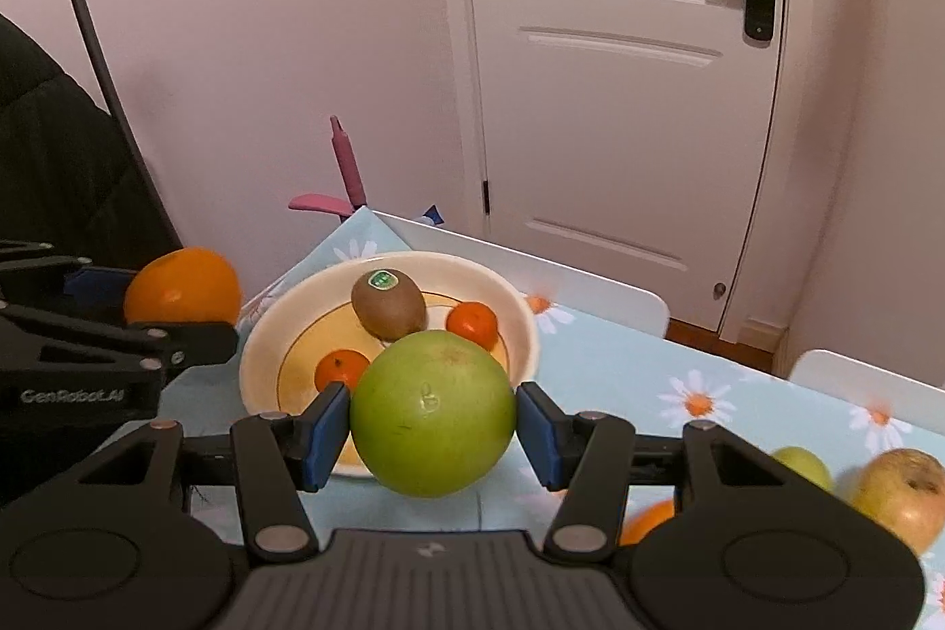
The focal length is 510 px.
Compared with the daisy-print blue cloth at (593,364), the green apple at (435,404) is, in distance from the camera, closer.
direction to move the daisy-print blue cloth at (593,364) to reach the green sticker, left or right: left
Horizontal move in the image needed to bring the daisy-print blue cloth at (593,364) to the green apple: left.
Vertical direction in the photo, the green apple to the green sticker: up.
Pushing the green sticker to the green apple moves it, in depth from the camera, closer
